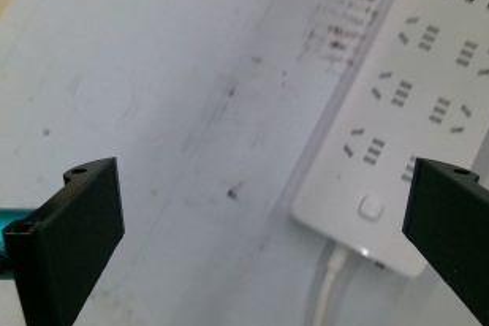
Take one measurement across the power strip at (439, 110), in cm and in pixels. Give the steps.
True size ≈ 8.5 cm
Edges: (359, 73), (485, 132)
Size in pixels = √((485 - 359)² + (132 - 73)²) = 139 px
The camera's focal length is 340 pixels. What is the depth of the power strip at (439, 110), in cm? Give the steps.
Distance from the camera = focal length · true size / size in pixels = 340 · 8.5 / 139 = 20.8 cm
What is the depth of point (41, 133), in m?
0.269
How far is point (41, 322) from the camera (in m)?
0.071
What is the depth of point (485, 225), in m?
0.076
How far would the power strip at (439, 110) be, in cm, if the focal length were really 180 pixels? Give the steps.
Distance from the camera = focal length · true size / size in pixels = 180 · 8.5 / 139 = 11.0 cm
